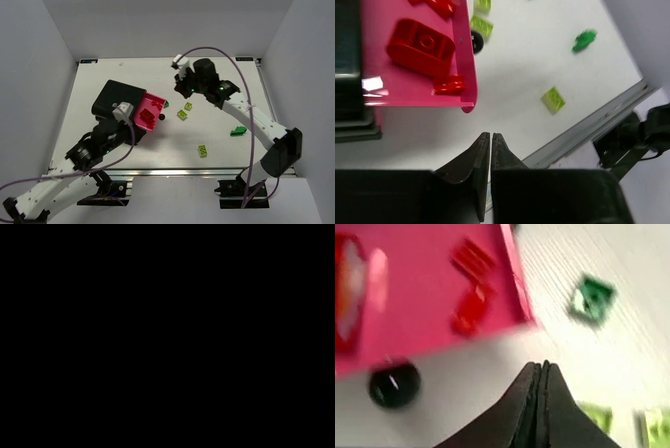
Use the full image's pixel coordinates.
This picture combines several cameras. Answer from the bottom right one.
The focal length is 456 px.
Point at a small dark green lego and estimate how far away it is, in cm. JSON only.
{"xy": [590, 298], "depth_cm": 39.7}
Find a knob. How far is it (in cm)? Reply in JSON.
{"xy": [394, 384], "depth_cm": 25.1}
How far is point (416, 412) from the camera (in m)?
0.385
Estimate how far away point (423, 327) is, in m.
0.276
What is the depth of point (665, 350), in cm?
40.7
